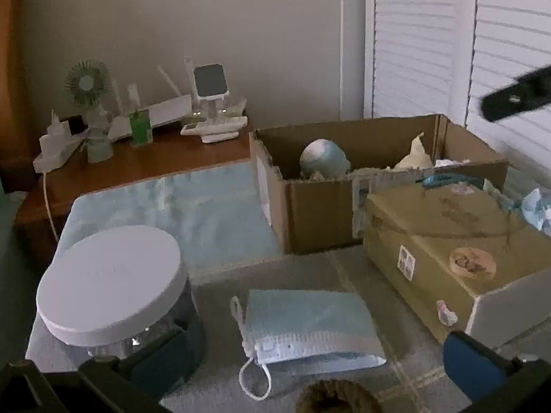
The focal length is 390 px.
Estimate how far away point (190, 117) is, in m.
0.811
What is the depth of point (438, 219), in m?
0.258
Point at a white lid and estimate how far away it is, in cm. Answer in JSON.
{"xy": [117, 281], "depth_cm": 19.9}
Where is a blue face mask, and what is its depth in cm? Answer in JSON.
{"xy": [293, 332], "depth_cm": 22.0}
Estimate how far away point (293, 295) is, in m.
0.241
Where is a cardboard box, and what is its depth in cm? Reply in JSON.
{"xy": [445, 245], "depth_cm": 23.2}
